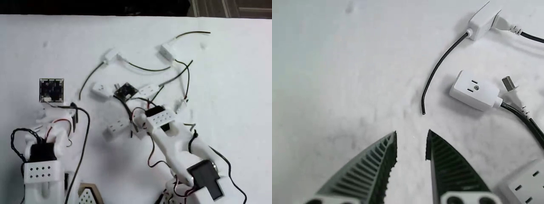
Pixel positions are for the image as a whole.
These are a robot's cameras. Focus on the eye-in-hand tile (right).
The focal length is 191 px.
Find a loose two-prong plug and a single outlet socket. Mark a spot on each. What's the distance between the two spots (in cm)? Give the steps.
Loose two-prong plug: at (508, 83), depth ≈ 21.7 cm
Single outlet socket: at (475, 90), depth ≈ 21.5 cm
Difference across the image ≈ 3.9 cm
Depth difference = 21.7 - 21.5 = 0.2 cm
Total distance = sqrt(difference across the image^2 + depth difference^2) = sqrt(3.9^2 + 0.2^2) = 3.9 cm
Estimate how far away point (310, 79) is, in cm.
26.1
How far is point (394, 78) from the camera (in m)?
0.252
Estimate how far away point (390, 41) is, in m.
0.279
